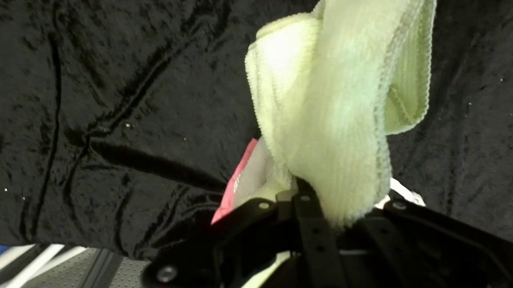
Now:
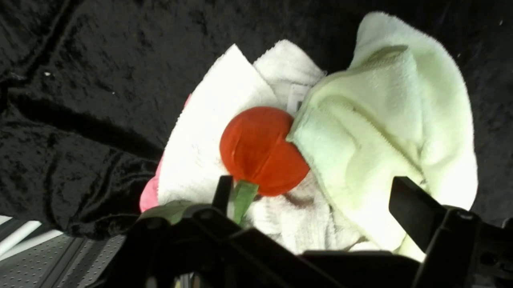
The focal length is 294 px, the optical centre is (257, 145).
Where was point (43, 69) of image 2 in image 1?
[124, 121]
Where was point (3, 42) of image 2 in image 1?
[90, 100]
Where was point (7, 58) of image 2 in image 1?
[92, 113]
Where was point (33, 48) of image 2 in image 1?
[120, 106]
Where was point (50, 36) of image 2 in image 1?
[136, 96]
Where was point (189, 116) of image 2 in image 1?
[257, 159]
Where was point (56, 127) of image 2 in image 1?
[133, 169]
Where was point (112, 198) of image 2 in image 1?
[177, 226]
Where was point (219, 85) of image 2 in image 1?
hidden
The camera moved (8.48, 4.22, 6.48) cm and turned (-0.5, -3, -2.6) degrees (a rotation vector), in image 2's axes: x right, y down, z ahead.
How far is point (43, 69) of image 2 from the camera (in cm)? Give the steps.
Same point in image 1: (124, 121)
Lens distortion: small
Corrected for the turn = (124, 121) rotated by (0.5, 3, 2.6) degrees = (143, 113)
Disparity in x = 143 - 43 = 100 px
Pixels from centre = 143 - 257 = -114 px
Depth = (focal length · move right - pixels from centre · move ahead) / disparity = (294 · 8.48 - (-114) · 6.48) / 100 = (2493.12 - (-738.72)) / 100 = 3231.84 / 100 = 32.3 cm
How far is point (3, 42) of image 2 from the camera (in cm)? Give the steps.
Same point in image 1: (90, 100)
Lens distortion: small
Corrected for the turn = (90, 100) rotated by (0.5, 3, 2.6) degrees = (112, 92)
Disparity in x = 112 - 3 = 109 px
Pixels from centre = 112 - 257 = -145 px
Depth = (focal length · move right - pixels from centre · move ahead) / disparity = (294 · 8.48 - (-145) · 6.48) / 109 = (2493.12 - (-939.6)) / 109 = 3432.72 / 109 = 31.5 cm
